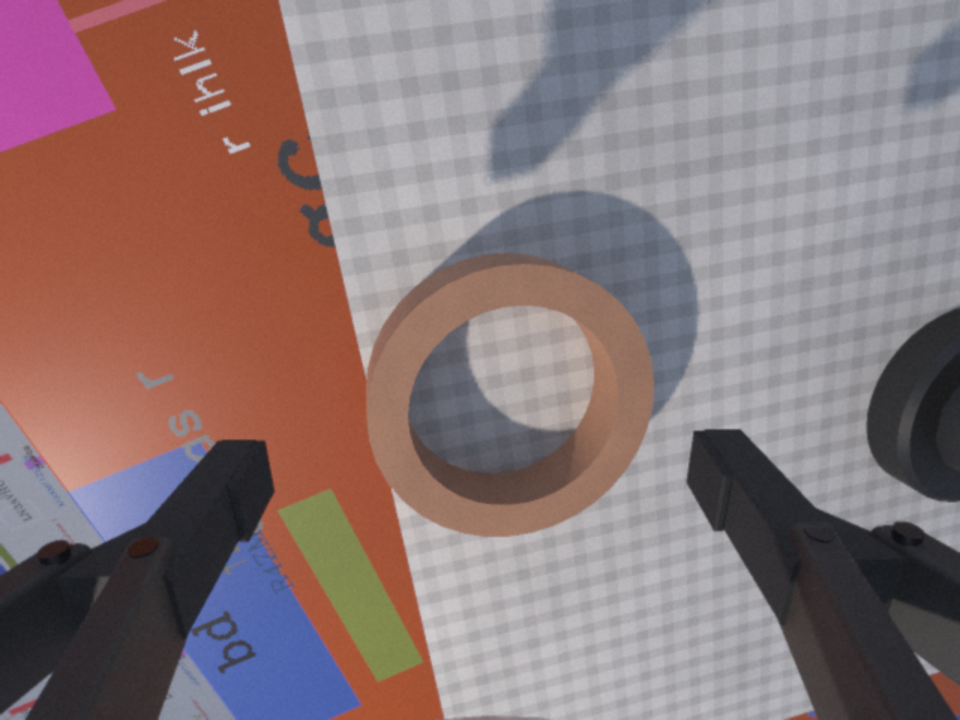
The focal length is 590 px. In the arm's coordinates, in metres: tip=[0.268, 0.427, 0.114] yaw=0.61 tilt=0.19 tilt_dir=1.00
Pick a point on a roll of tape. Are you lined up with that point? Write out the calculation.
Roll of tape: pixel (560, 470)
Spot straight below the gripper: (436, 349)
Offset right in the picture ≈ 0.045 m
Offset up in the picture ≈ -0.050 m
Picture right, in the arm's axes = (cos(yaw), sin(yaw)) = (cos(0.61), sin(0.61)) = (0.820, 0.573)
Picture up, in the arm's axes = (-sin(yaw), cos(yaw)) = (-0.573, 0.820)
Move = offset right × picture right + offset up × picture up = 0.045 × (0.820, 0.573) + (-0.050) × (-0.573, 0.820) = (0.066, -0.015) m
Target = tip + move = (0.268, 0.427) + (0.066, -0.015) = (0.334, 0.412) m
Length of the move = √(0.066² + (-0.015)²) = 0.068 m
Lined up (within 0.02 m)? 0.068 ≥ 0.02, so no
